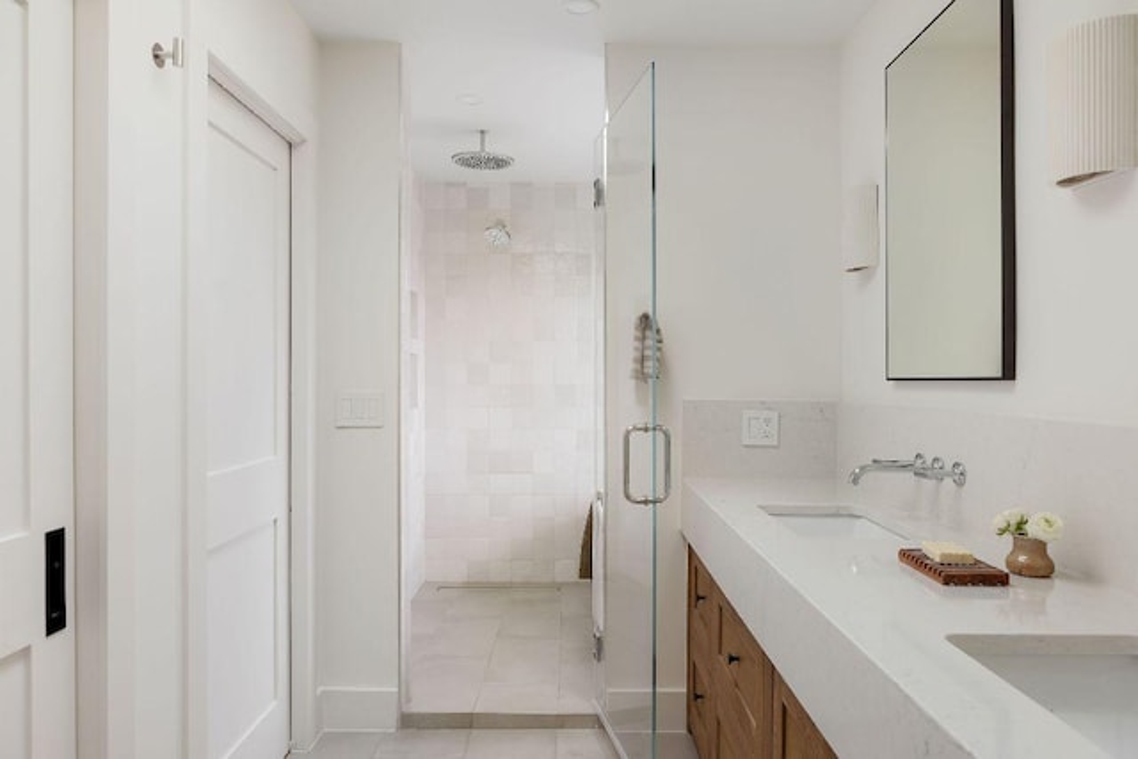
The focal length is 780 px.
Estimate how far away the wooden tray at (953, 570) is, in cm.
131.4
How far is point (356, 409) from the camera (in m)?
2.693
